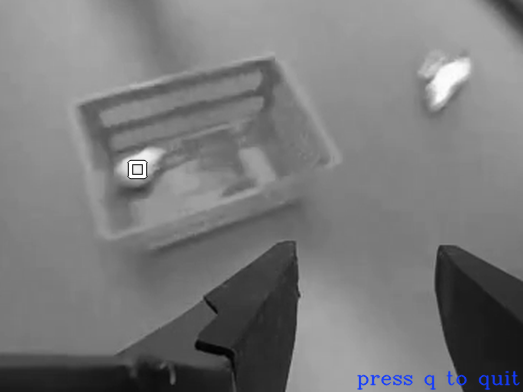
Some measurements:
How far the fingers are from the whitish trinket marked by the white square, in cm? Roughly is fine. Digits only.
28
